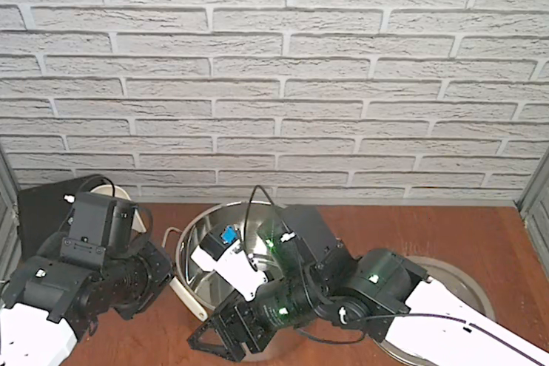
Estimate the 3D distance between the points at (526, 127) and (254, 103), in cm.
57.2
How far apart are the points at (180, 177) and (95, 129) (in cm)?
21.5
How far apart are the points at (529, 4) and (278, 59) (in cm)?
43.7
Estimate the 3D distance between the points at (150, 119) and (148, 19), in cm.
21.0
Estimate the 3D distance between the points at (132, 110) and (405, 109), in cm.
55.3
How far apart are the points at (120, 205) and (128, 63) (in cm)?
54.0
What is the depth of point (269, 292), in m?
0.614
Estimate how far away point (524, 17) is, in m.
0.939
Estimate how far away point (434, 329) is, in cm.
48.5
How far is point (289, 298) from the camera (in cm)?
60.6
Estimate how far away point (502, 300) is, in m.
1.070
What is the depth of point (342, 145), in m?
1.156
